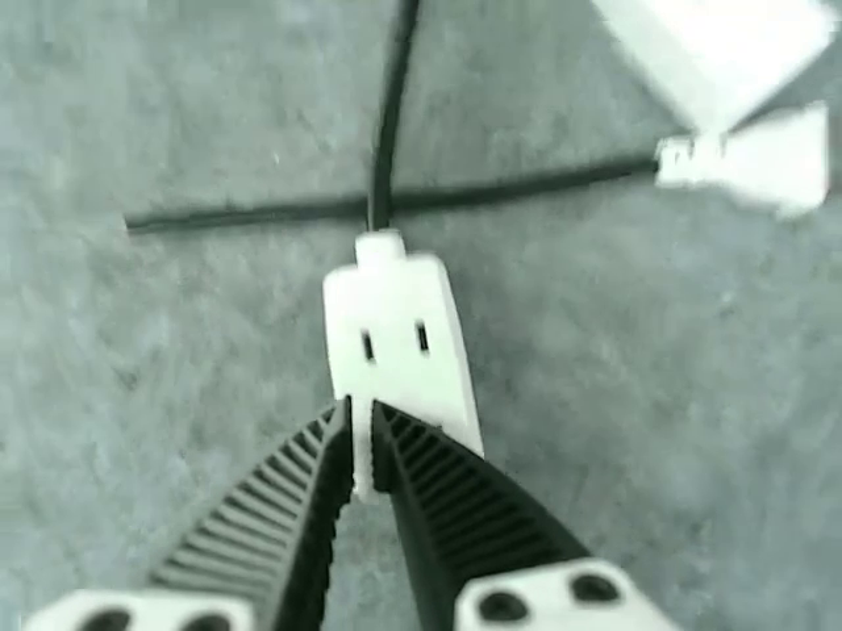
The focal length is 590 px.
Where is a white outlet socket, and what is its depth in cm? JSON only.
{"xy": [396, 337], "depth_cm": 12.8}
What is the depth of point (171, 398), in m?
0.144
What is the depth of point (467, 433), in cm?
12.7
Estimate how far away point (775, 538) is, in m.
0.151
